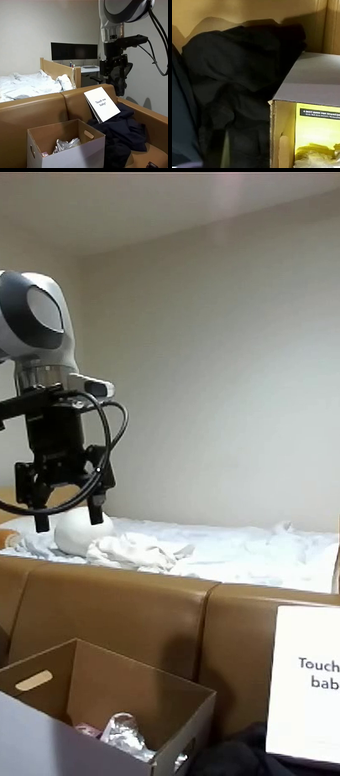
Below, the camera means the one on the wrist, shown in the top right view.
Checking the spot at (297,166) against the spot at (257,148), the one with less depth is the spot at (257,148).
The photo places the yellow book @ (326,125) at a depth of 786 millimetres.
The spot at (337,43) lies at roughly 764 millimetres from the camera.
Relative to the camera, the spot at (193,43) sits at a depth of 749 millimetres.
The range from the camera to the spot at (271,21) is 781 millimetres.
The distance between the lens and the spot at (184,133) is 695 millimetres.
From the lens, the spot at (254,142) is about 689 millimetres away.
